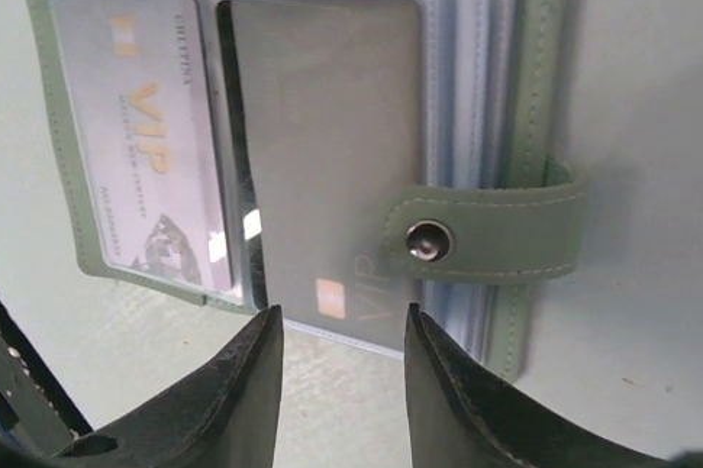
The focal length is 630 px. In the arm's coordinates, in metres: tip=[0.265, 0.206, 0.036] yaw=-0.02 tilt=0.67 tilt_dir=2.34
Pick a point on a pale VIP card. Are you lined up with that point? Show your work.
Pale VIP card: pixel (128, 26)
Spot straight below the gripper: (369, 296)
Offset right in the image ~ -0.077 m
Offset up in the image ~ 0.062 m
Image right, in the arm's axes = (cos(yaw), sin(yaw)) = (cos(-0.02), sin(-0.02)) = (1.000, -0.020)
Image up, in the arm's axes = (-sin(yaw), cos(yaw)) = (0.020, 1.000)
Move = offset right * image right + offset up * image up = -0.077 * (1.000, -0.020) + 0.062 * (0.020, 1.000) = (-0.076, 0.064) m
Target = tip + move = (0.265, 0.206) + (-0.076, 0.064) = (0.189, 0.270) m
Length of the move = sqrt((-0.076)**2 + 0.064**2) = 0.099 m
Lined up (within 0.02 m)? 0.099 >= 0.02, so no
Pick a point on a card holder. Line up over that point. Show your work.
Card holder: pixel (494, 199)
Spot straight below the gripper: (369, 296)
Offset right in the image ~ 0.032 m
Offset up in the image ~ 0.037 m
Image right, in the arm's axes = (cos(yaw), sin(yaw)) = (cos(-0.02), sin(-0.02)) = (1.000, -0.020)
Image up, in the arm's axes = (-sin(yaw), cos(yaw)) = (0.020, 1.000)
Move = offset right * image right + offset up * image up = 0.032 * (1.000, -0.020) + 0.037 * (0.020, 1.000) = (0.033, 0.036) m
Target = tip + move = (0.265, 0.206) + (0.033, 0.036) = (0.298, 0.242) m
Length of the move = sqrt(0.033**2 + 0.036**2) = 0.049 m
Lined up to begin with (within 0.02 m)? 0.049 >= 0.02, so no
